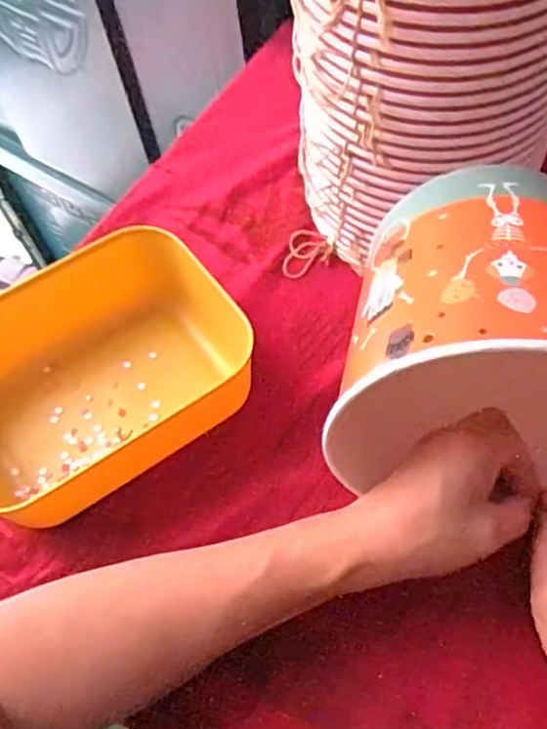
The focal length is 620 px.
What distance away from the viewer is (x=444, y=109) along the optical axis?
391mm

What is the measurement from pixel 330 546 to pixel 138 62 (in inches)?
27.46

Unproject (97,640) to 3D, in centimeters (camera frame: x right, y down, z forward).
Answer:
(-8.4, 13.3, 28.5)

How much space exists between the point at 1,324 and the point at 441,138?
0.981ft

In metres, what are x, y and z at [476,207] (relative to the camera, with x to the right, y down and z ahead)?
(0.100, -0.073, 0.317)

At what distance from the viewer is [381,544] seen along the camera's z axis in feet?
0.96

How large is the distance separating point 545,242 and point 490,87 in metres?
0.14

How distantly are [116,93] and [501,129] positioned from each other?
60.8 centimetres

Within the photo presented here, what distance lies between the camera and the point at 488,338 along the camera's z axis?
0.26 metres

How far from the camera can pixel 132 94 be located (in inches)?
34.10

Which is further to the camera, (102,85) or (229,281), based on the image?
(102,85)

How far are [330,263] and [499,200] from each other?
0.596 feet

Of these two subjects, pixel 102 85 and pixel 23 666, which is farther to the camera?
pixel 102 85

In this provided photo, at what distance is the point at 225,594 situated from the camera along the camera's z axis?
0.961ft

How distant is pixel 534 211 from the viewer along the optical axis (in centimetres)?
31.4

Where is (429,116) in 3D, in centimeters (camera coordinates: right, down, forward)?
(9.2, -13.8, 39.0)

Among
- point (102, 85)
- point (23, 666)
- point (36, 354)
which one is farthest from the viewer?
point (102, 85)

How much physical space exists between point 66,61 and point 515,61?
0.69 metres

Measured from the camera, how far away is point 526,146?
1.420 ft

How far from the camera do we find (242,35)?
0.66m

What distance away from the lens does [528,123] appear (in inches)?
16.55

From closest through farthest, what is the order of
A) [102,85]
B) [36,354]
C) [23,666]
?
[23,666], [36,354], [102,85]
